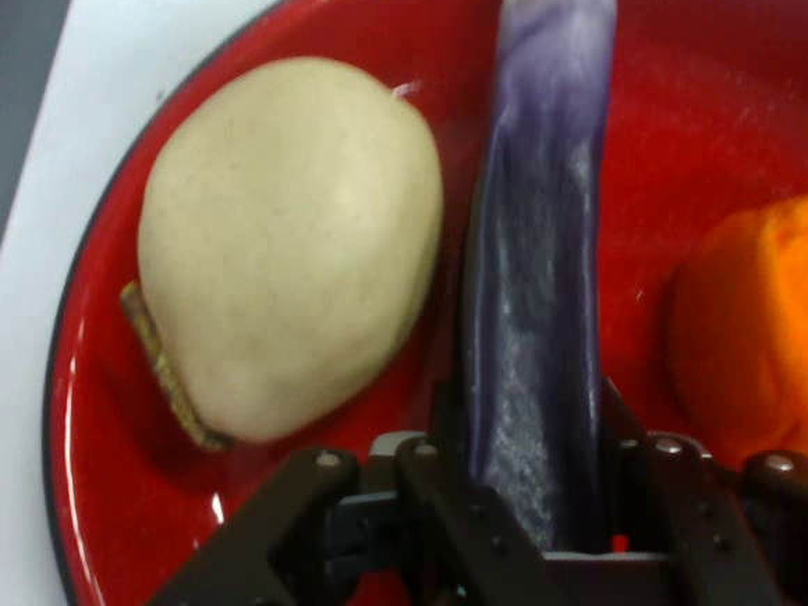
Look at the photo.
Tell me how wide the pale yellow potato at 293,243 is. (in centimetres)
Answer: Best guess: 8.2 cm.
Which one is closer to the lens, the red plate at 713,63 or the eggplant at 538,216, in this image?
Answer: It's the eggplant.
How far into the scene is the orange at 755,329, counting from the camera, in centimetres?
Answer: Approximately 17.8 cm.
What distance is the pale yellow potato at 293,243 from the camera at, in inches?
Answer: Roughly 7.2 in from the viewpoint.
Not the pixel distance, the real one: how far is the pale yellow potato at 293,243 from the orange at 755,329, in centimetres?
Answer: Estimated: 9.9 cm.
